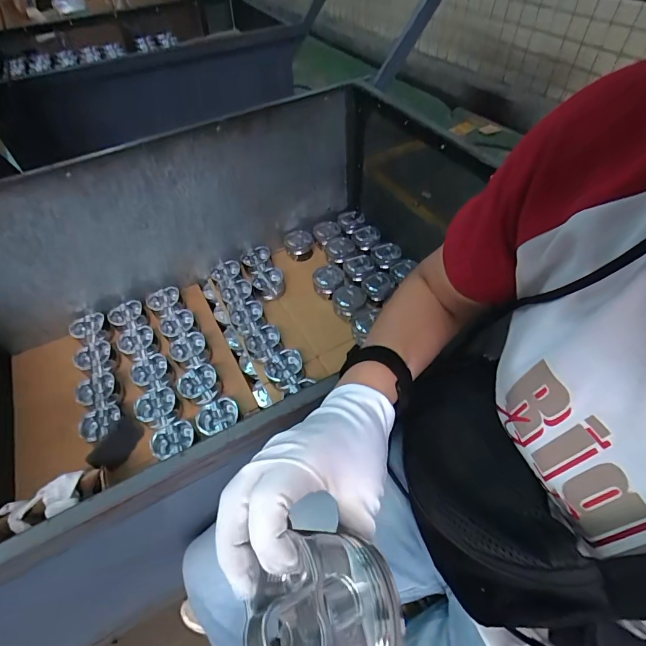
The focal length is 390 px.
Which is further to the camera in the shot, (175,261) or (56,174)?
(175,261)

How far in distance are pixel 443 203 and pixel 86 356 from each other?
1.52 m

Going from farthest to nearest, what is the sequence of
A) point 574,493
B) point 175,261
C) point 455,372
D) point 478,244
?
point 175,261
point 455,372
point 478,244
point 574,493

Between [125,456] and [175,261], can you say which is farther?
[175,261]

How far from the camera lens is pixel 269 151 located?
3.108ft

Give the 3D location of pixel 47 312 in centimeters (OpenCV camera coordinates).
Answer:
(-66.9, -2.6, 94.3)

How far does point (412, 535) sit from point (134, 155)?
2.707ft

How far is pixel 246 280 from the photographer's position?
1027mm

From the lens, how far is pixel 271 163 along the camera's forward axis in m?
0.97

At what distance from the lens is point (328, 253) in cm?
107.5

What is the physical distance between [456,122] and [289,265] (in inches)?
60.98

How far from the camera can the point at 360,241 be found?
1.10 metres

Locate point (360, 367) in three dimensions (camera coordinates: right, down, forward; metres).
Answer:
(0.032, 0.038, 0.337)

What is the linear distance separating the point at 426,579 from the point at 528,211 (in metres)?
0.39

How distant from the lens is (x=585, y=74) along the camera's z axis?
1884 mm

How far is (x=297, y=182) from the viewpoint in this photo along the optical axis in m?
1.04

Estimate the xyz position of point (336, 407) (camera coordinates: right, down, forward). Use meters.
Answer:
(0.010, 0.062, 0.285)

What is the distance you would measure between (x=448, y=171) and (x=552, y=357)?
1.66 m

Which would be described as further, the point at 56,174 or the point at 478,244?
the point at 56,174

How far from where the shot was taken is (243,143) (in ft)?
2.90

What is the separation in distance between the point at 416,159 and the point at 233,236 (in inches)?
35.97

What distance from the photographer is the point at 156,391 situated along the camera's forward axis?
84.6cm

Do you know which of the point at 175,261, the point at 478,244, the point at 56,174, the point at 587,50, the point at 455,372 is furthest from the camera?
the point at 587,50
